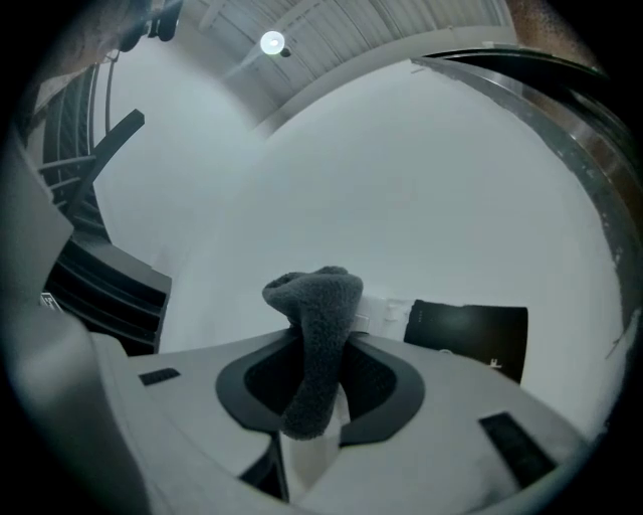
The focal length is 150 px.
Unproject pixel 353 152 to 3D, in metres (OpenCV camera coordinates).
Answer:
(0.055, -0.167, 0.229)

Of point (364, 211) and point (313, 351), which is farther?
point (364, 211)

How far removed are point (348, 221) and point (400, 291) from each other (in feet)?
0.298

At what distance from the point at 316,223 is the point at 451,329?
16.9 centimetres

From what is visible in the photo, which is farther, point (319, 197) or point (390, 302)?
point (319, 197)

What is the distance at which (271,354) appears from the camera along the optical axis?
0.064 m

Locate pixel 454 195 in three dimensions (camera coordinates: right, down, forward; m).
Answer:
(0.116, -0.047, 0.101)

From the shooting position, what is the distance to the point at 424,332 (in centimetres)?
7.2

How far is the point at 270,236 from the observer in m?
0.247

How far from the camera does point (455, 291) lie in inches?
2.96

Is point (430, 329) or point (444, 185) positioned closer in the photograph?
point (430, 329)

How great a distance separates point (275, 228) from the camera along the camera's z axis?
0.815 feet

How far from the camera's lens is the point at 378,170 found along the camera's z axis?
0.563ft

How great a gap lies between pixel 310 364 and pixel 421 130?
0.300 metres

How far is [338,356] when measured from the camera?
81 mm

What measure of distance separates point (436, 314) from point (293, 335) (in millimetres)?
87

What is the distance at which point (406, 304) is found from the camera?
0.295 feet
